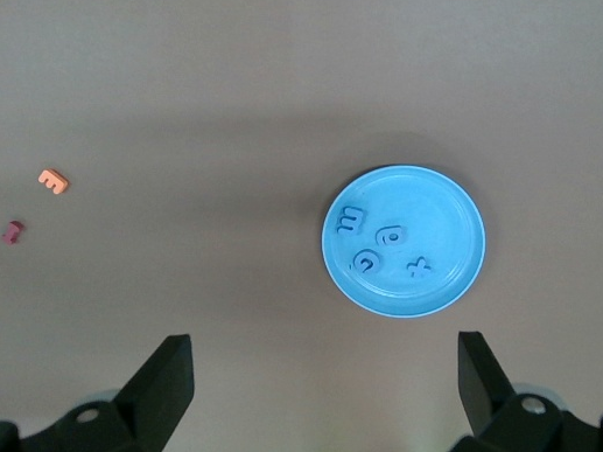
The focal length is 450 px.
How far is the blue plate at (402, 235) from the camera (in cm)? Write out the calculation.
True span: about 19.6 cm
Opposite edges: (322, 241), (484, 241)
Apparent span = 484 - 322 = 162 px
Distance from the camera = focal length * true span / apparent span = 450 * 19.6 / 162 = 54.4 cm
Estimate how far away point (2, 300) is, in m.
0.639
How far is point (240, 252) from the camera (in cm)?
59.3
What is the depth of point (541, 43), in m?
0.503
